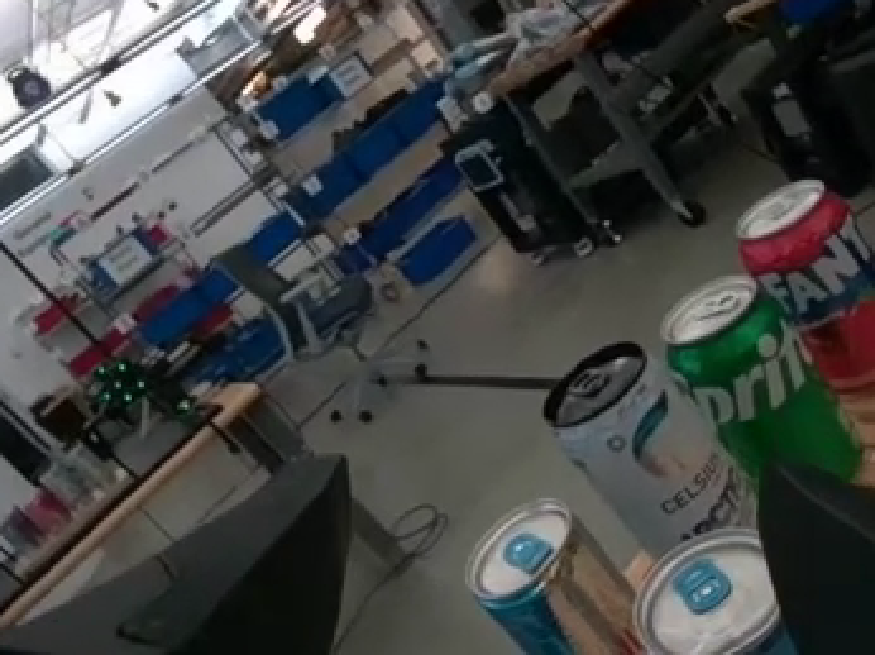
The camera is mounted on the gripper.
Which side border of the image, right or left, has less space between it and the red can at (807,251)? right
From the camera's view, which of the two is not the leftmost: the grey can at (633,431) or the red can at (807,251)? the red can
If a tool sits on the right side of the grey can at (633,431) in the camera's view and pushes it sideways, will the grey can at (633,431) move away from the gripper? no
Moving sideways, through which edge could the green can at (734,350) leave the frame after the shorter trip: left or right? right
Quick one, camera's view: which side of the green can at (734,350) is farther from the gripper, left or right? right
